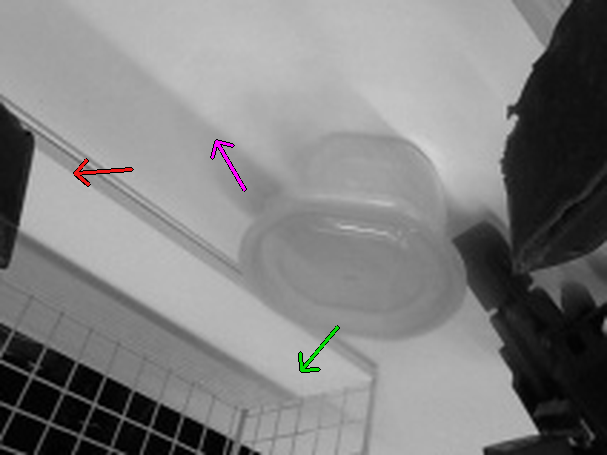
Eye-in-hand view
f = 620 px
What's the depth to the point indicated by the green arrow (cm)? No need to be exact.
47

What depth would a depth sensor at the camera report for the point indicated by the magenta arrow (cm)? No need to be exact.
32

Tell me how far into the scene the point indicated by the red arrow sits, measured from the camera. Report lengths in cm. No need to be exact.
35

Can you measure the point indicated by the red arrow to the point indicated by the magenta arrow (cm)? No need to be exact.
8

